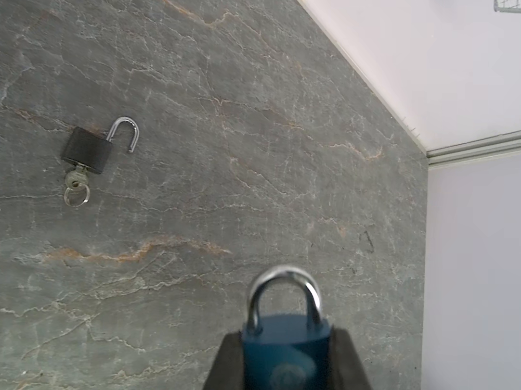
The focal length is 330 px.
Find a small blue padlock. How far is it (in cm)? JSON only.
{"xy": [287, 342], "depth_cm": 8.7}
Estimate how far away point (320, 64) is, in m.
0.563
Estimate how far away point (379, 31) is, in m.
0.606
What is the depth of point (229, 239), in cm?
37.6
